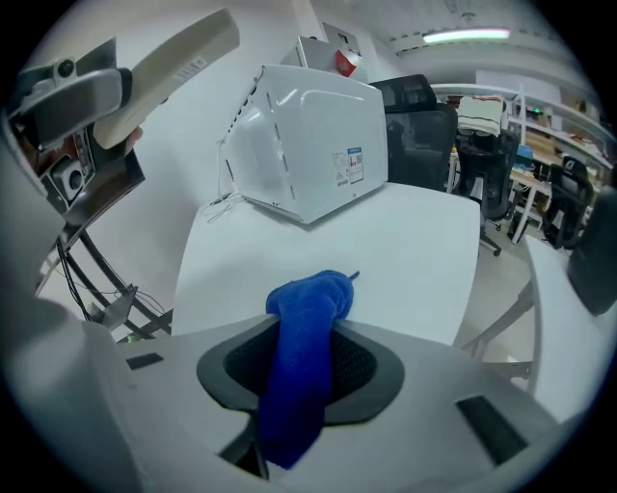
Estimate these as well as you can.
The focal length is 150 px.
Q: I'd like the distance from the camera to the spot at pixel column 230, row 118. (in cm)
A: 75.4 cm.
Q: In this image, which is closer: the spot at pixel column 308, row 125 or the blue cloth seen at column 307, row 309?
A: The blue cloth seen at column 307, row 309.
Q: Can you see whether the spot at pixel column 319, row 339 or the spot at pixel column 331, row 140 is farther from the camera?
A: The spot at pixel column 331, row 140.
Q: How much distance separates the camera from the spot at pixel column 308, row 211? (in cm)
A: 23.6 cm.
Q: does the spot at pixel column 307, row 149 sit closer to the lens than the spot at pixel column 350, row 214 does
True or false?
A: True.
